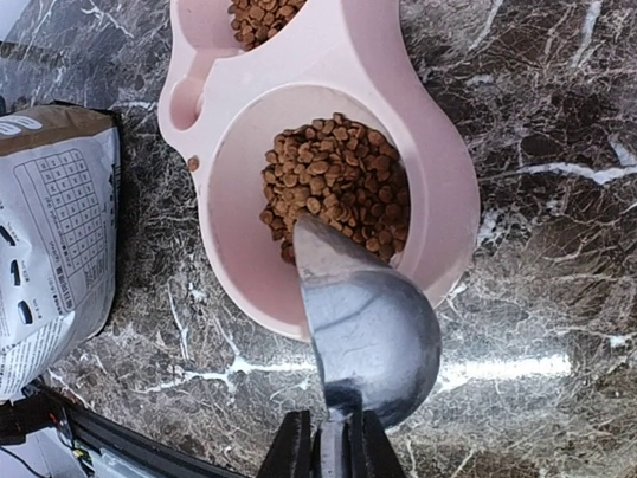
Question: Is the spot at pixel (184, 188) more in the foreground than the spot at pixel (0, 278)? Reply YES or NO.
Answer: NO

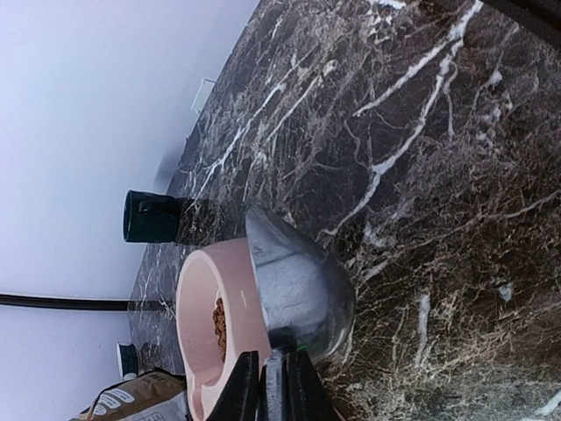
Question: Is the spot at pixel (387, 393) more in the foreground than the spot at pixel (211, 284)? Reply YES or NO.
Answer: YES

